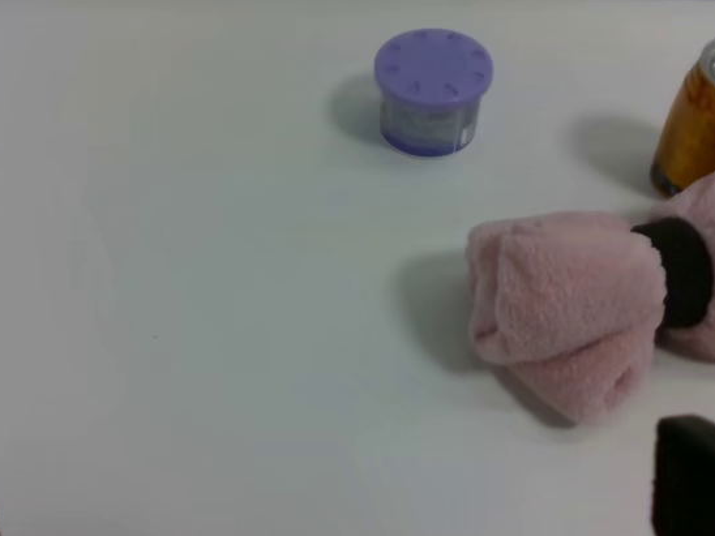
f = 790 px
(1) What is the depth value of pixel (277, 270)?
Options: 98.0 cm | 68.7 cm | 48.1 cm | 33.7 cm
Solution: 48.1 cm
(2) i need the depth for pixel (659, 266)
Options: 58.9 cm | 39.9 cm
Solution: 39.9 cm
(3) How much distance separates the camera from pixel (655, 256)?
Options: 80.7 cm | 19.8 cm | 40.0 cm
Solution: 40.0 cm
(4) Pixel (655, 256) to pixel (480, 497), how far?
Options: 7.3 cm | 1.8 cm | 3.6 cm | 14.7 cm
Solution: 14.7 cm
